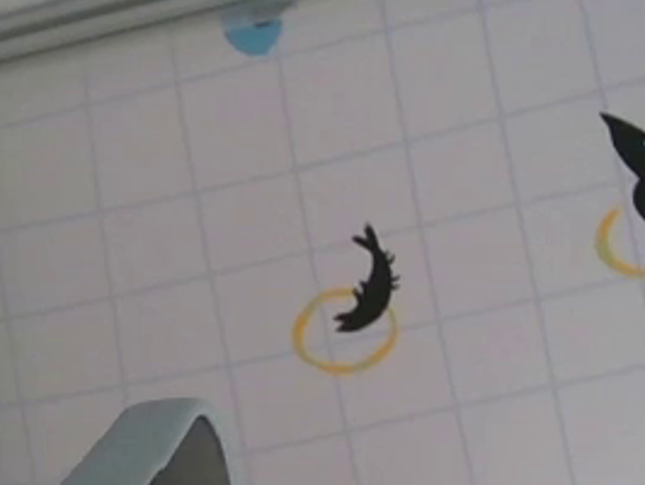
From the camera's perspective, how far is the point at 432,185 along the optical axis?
2.514 ft

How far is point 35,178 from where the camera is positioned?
2.574 feet

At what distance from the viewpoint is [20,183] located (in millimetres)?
784

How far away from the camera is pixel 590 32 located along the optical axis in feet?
2.567

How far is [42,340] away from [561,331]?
408 millimetres

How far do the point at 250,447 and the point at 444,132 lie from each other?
28.9 cm

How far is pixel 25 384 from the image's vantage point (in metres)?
0.748

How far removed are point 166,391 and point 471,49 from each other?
36.0cm

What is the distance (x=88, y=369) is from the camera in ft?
2.457

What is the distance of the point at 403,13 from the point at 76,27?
0.263 metres

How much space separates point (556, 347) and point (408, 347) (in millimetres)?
110

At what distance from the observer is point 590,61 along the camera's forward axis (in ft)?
2.554

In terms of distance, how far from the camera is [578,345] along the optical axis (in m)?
0.736

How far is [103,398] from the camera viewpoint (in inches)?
29.27

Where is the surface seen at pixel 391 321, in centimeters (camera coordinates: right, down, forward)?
(5.2, 6.2, 74.6)

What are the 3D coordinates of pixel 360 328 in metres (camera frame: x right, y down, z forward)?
(0.028, 0.068, 0.746)

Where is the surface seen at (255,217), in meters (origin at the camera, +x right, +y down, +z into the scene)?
(-0.054, -0.019, 0.768)
